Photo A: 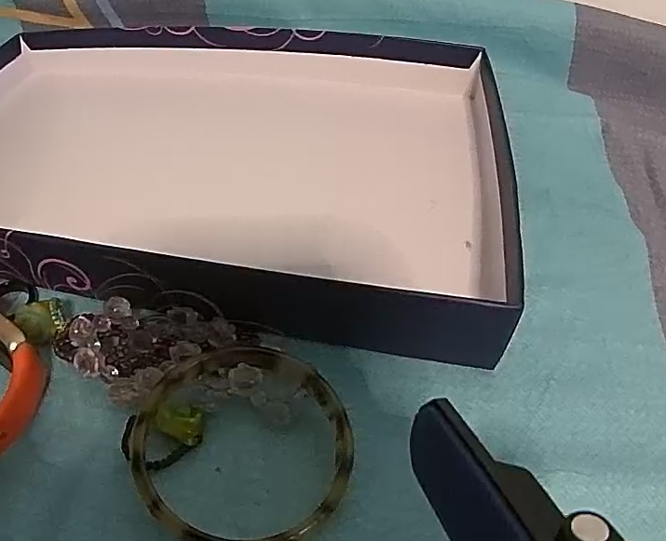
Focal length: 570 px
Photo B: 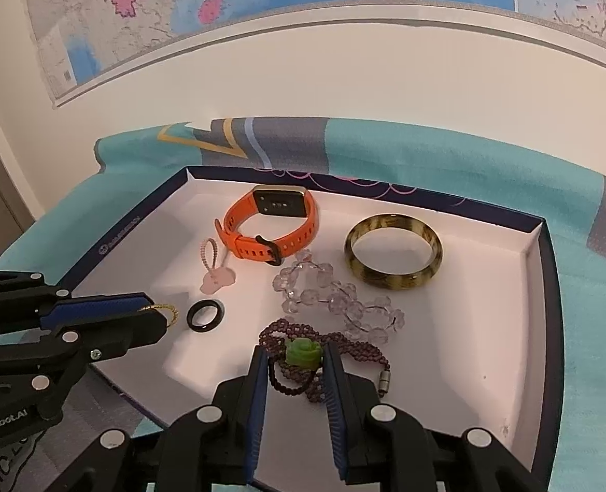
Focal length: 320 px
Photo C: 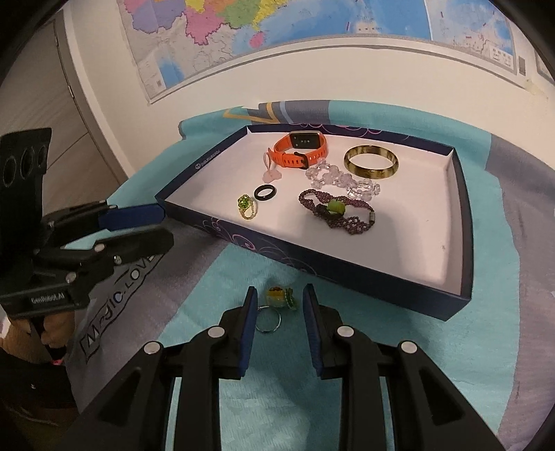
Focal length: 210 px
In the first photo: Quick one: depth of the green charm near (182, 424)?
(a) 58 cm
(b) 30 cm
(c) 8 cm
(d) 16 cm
d
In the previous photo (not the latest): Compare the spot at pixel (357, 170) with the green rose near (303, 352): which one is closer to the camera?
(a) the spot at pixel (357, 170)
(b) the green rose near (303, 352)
b
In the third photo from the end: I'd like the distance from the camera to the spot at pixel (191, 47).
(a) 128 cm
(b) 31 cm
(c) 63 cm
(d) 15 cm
b
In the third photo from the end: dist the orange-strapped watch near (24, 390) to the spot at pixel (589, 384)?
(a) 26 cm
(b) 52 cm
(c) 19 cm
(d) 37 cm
c
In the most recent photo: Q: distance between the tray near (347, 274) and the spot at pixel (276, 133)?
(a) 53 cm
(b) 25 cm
b
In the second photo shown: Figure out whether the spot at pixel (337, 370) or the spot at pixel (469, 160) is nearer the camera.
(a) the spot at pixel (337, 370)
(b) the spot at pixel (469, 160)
a
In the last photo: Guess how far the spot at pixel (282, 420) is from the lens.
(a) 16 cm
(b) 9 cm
b
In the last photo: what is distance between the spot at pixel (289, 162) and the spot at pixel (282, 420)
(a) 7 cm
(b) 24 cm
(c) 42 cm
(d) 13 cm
b
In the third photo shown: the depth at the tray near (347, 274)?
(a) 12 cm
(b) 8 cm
a
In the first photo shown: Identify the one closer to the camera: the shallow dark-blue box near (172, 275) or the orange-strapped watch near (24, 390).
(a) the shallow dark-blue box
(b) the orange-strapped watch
b
